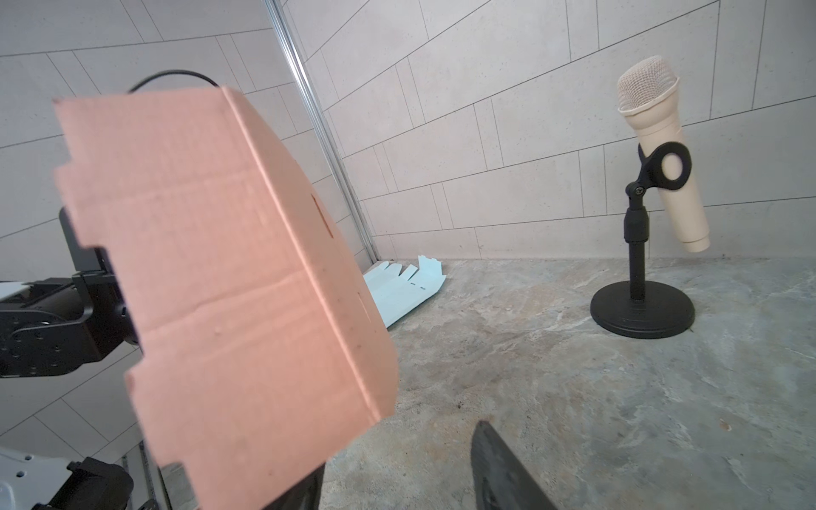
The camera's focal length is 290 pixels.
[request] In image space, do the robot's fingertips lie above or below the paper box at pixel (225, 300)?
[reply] The robot's fingertips appear below the paper box at pixel (225, 300) in the photo.
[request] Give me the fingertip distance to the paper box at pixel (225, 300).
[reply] Distance from the claw tips to the paper box at pixel (225, 300) is estimated at 0.065 m.
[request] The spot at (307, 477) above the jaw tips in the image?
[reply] No.
